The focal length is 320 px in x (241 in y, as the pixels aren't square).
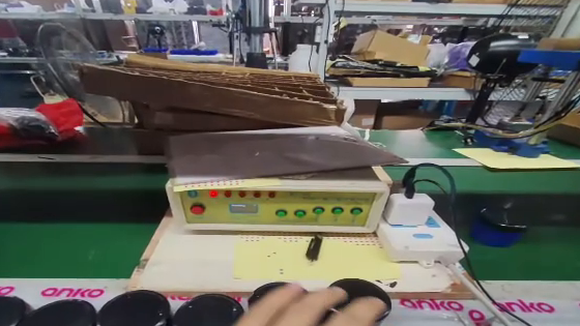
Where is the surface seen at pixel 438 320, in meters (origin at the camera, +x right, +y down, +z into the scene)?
(0.151, 0.208, 0.296)

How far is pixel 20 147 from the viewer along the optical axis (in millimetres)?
738

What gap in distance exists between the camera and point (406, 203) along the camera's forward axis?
38.6 centimetres

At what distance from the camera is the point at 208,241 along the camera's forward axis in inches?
15.41

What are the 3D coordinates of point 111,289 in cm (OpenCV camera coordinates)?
(-20.0, 18.5, 31.8)

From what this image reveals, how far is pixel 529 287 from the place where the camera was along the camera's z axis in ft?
1.179

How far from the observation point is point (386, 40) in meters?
1.983

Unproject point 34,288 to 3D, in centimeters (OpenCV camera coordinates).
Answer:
(-27.9, 17.7, 30.5)

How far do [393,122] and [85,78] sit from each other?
7.991ft

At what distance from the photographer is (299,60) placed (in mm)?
1982

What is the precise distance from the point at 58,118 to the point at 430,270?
94.7cm

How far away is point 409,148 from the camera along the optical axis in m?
1.774

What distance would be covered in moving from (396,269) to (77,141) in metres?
0.859

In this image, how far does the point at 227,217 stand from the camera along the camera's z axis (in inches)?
15.53

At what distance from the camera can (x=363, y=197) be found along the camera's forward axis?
1.279 feet

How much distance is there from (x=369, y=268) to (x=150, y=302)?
23.8 centimetres

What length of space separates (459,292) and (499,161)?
549mm
